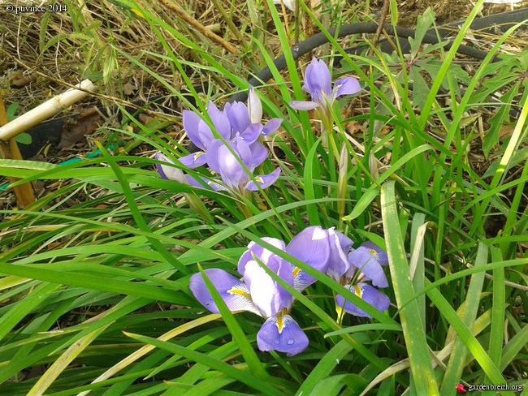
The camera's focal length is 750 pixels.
Input: Give the depth of the iris petal @ (225, 290) relative to the camera. No need to be exact.
Output: 47cm
Input: teleop here, will the iris petal @ (225, 290) fit between the pads at 4cm open?
Output: yes
